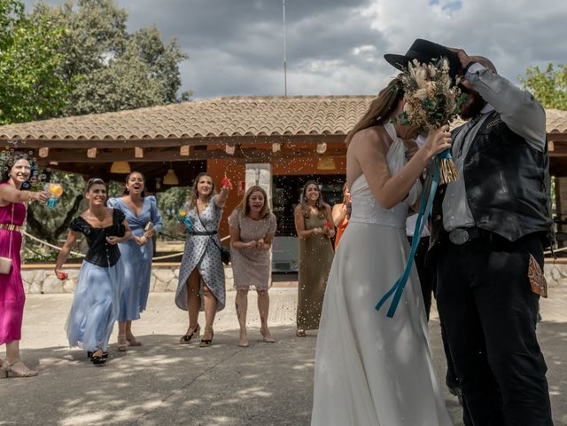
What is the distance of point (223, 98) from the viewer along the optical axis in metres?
17.2

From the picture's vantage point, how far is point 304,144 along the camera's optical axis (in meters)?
12.2

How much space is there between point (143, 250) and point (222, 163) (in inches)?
299

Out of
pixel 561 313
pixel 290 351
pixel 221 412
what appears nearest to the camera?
pixel 221 412

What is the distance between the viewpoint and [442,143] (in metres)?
2.26

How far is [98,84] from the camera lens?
2755 cm

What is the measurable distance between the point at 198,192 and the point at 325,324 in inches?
161

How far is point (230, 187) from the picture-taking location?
6195mm

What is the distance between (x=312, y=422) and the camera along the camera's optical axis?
256cm

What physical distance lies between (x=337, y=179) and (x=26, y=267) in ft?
25.9

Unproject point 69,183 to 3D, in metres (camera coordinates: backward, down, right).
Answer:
(-24.75, -1.35, -9.71)

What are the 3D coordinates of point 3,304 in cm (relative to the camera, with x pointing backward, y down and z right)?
(-477, 80, -245)

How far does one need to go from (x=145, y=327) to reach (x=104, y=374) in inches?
112

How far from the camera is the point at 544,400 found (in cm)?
214

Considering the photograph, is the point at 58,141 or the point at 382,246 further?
the point at 58,141

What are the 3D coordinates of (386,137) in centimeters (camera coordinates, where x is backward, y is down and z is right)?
(-254, -35, 48)

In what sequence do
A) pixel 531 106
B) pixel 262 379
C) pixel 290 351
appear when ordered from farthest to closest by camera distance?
pixel 290 351 → pixel 262 379 → pixel 531 106

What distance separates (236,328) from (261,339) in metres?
1.05

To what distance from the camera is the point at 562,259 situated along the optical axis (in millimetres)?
11219

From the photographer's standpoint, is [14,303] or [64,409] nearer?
[64,409]

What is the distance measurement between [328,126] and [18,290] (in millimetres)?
8253

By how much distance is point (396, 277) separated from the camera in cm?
256

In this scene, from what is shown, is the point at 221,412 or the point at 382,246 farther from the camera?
the point at 221,412
